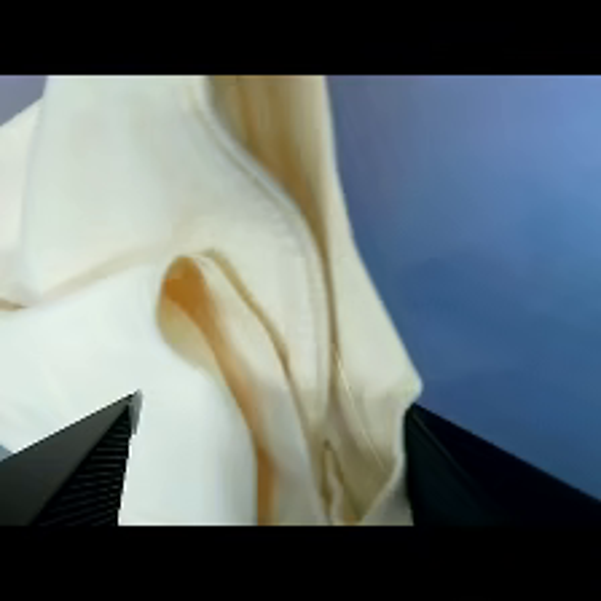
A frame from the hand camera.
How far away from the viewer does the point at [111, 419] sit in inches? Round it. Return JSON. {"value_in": 6}
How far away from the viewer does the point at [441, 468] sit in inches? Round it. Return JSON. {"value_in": 5}
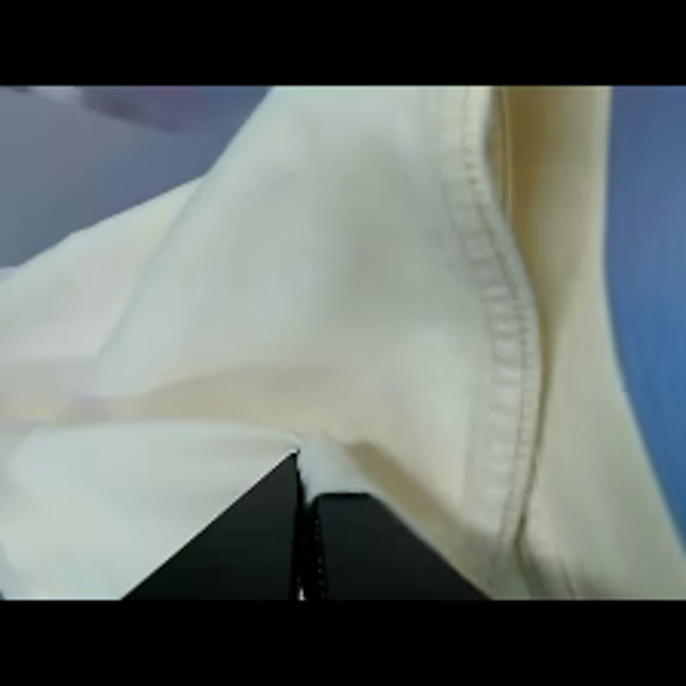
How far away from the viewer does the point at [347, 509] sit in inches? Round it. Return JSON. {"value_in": 5}
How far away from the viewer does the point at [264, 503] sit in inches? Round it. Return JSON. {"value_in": 5}
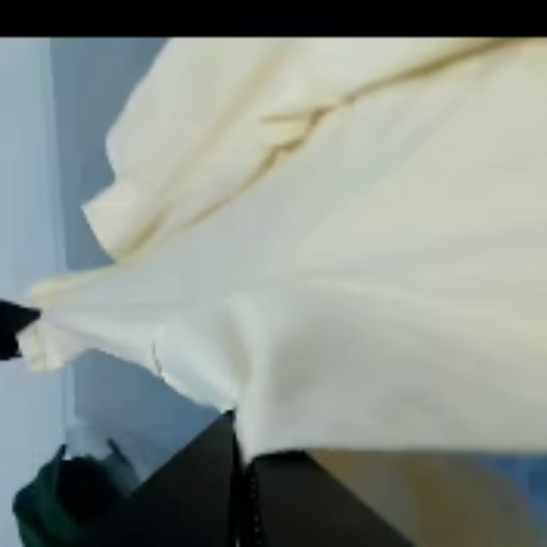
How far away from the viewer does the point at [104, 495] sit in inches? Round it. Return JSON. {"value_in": 35}
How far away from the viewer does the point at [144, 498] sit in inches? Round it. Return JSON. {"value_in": 5}
